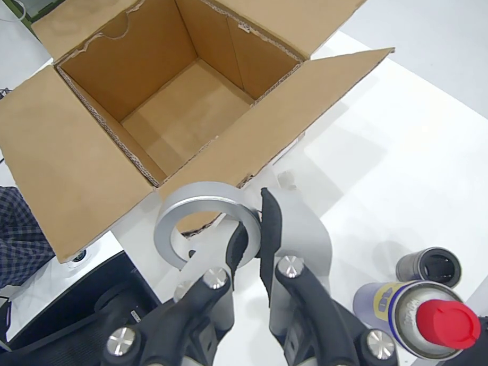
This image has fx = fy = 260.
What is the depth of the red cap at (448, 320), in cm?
17.7
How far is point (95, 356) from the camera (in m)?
0.66
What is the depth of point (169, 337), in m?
0.07
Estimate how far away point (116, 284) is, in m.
0.80
